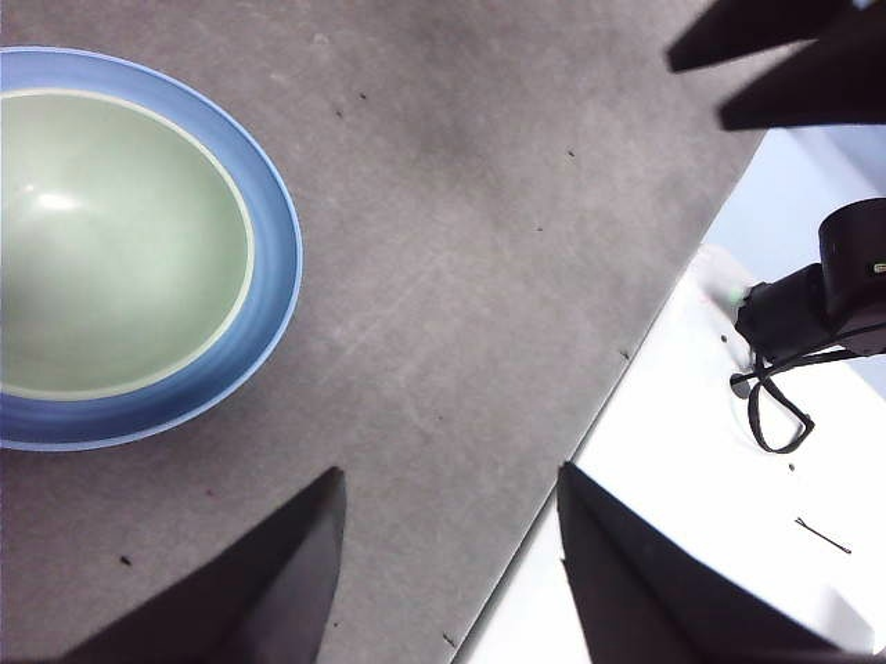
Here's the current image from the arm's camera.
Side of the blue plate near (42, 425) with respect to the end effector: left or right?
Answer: left
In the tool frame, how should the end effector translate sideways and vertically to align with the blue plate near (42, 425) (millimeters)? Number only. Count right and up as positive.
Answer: (-156, -45)
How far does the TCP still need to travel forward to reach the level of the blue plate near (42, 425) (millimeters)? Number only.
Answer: 106
